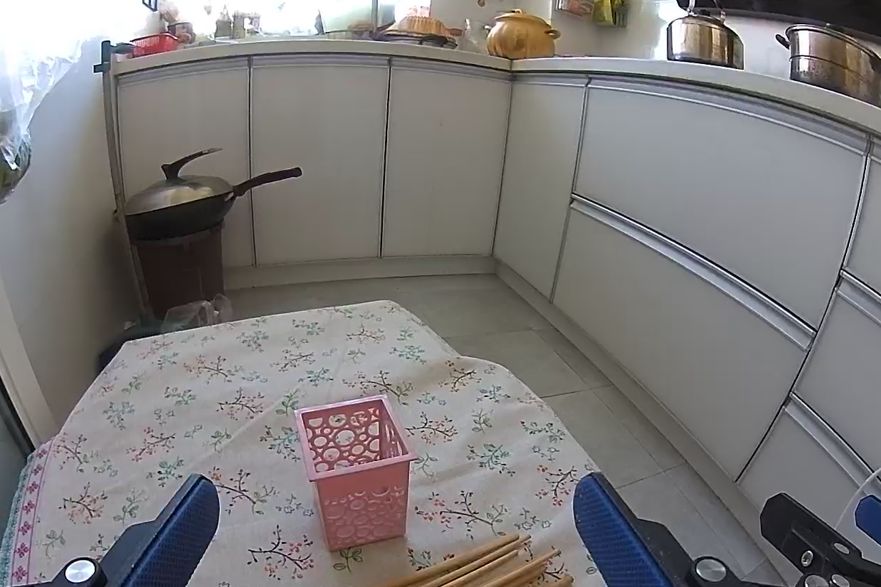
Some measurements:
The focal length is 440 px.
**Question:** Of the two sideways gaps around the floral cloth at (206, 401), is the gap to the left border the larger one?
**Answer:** No.

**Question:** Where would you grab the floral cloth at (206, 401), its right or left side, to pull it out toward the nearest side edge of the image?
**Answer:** Left.

